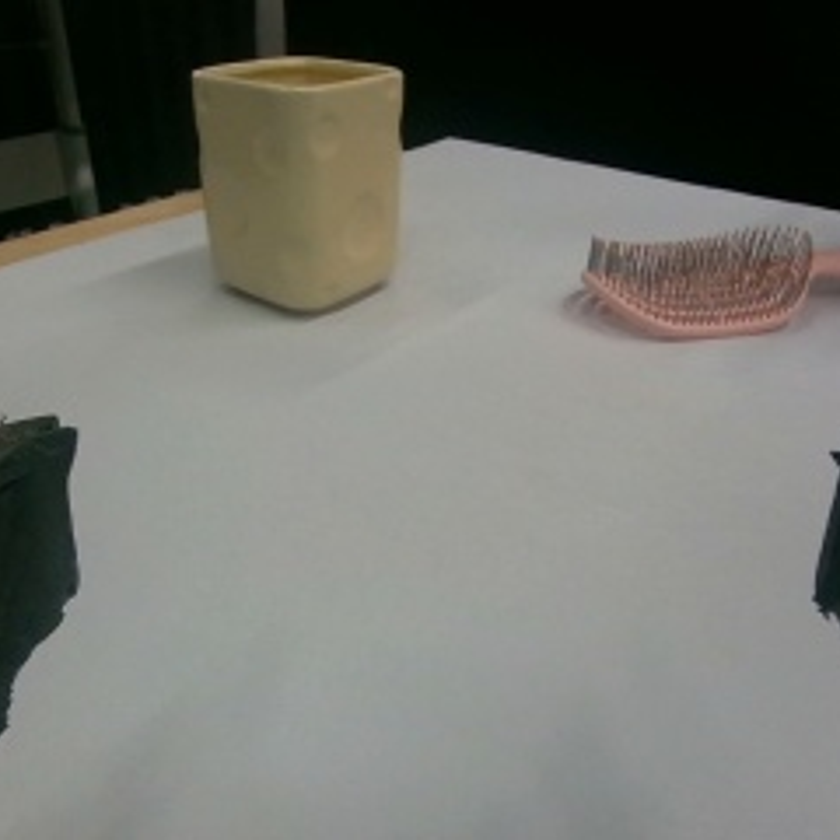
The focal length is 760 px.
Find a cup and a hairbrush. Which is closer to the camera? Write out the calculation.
Cup: pixel (302, 173), depth ≈ 34.4 cm
Hairbrush: pixel (701, 278), depth ≈ 39.8 cm
Depths: 34.4 < 39.8
Closer: cup
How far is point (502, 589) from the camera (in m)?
0.230
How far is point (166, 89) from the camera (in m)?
2.193
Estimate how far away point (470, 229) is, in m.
0.507
